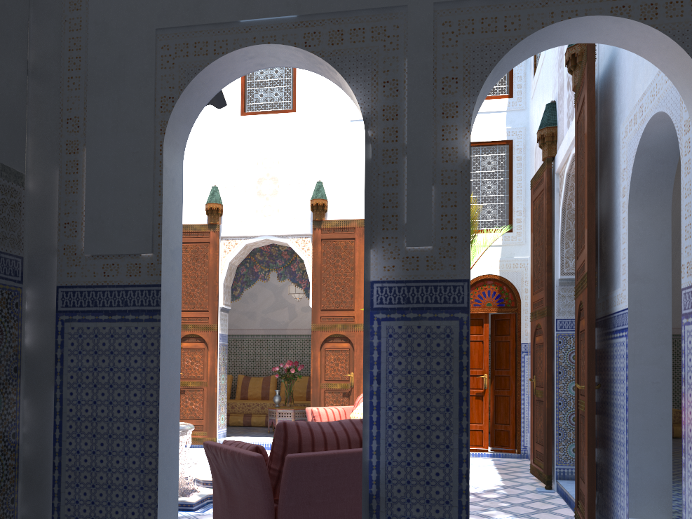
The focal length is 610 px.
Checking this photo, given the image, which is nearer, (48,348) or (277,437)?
(48,348)

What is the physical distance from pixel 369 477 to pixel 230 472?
110 centimetres

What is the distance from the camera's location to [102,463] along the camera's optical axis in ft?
6.69

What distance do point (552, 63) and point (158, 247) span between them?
4.06 metres

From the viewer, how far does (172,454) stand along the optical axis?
1.95 metres

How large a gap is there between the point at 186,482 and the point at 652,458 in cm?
345

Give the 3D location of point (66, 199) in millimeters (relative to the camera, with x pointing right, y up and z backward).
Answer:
(-989, 208, -2231)

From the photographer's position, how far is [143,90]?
224 cm

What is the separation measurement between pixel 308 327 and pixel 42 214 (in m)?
6.95

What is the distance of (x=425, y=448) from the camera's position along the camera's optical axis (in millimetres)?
1868

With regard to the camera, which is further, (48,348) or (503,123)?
(503,123)

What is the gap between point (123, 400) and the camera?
207 centimetres

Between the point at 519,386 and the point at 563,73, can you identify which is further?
the point at 519,386

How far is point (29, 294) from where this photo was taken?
2209 mm

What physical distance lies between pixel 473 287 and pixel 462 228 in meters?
4.68

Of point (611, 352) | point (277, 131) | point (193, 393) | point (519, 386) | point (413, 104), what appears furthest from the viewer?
point (277, 131)

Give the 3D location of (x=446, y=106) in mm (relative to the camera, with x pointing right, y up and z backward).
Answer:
(318, 477, -2048)

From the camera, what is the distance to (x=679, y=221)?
27.8 feet

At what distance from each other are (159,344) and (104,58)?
1.03 m

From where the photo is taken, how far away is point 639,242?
2784 millimetres

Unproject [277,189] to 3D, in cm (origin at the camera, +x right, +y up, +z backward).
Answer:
(-77, 77, -706)

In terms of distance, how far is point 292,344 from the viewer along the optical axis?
9.08 metres

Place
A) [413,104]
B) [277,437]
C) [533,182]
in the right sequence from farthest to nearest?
[533,182] → [277,437] → [413,104]
